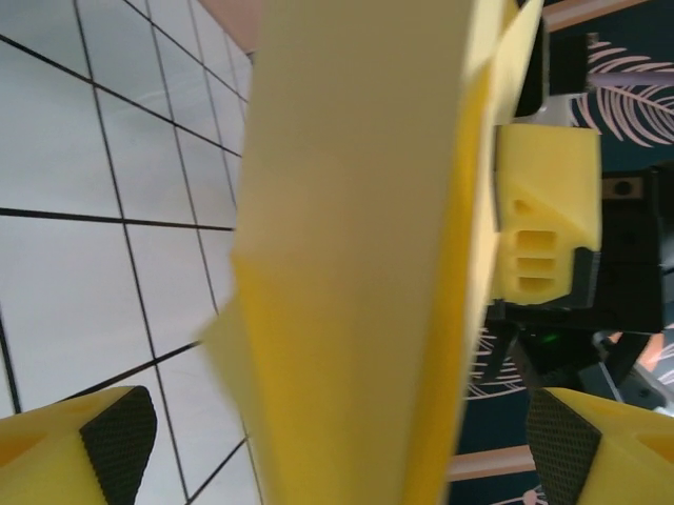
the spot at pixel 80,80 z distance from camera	278 mm.
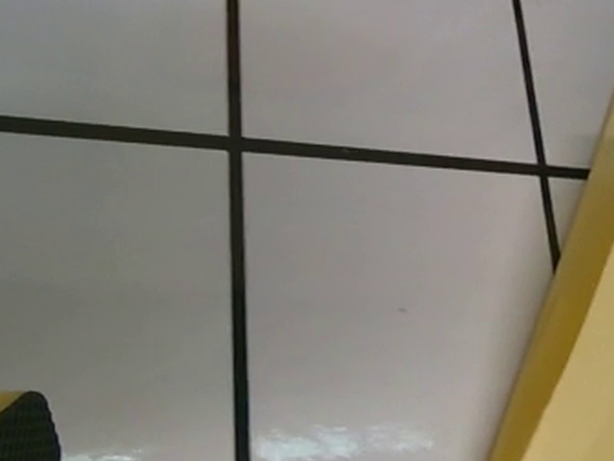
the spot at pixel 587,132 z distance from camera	234 mm.
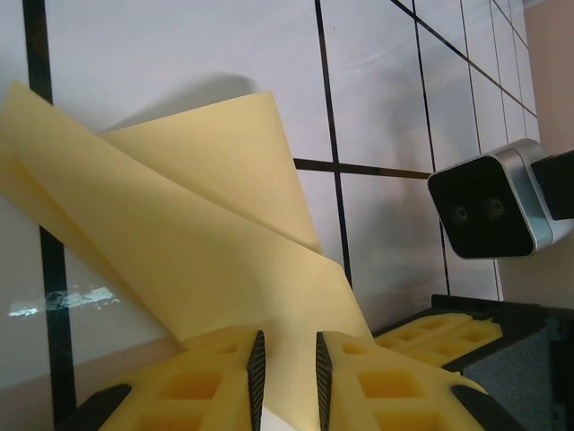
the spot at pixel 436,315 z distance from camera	145 mm.
